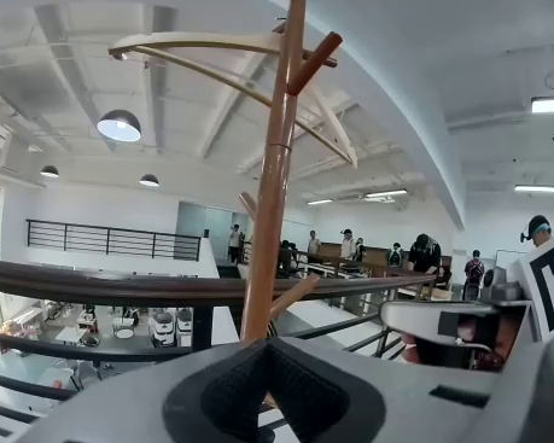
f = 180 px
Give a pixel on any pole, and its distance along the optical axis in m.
(x=269, y=220), 0.20 m
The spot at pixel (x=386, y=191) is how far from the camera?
4.90 m
